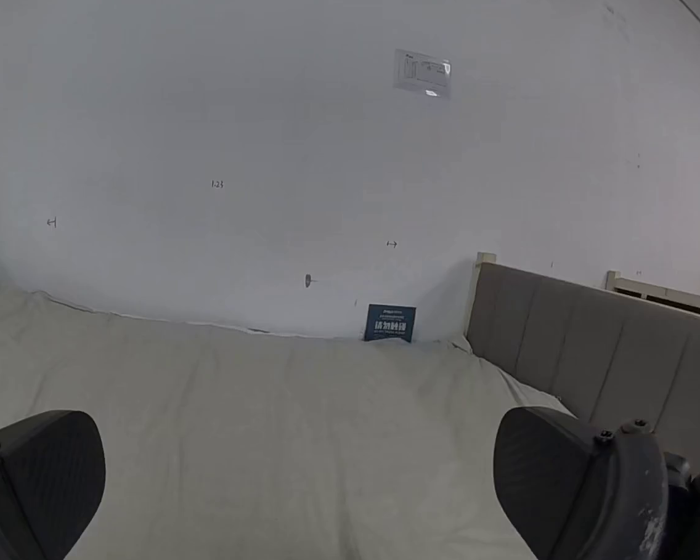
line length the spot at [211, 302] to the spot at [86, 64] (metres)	1.037
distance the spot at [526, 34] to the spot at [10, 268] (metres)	2.400
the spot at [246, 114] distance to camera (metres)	1.038
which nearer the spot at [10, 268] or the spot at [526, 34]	spot at [10, 268]
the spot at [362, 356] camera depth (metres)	1.005
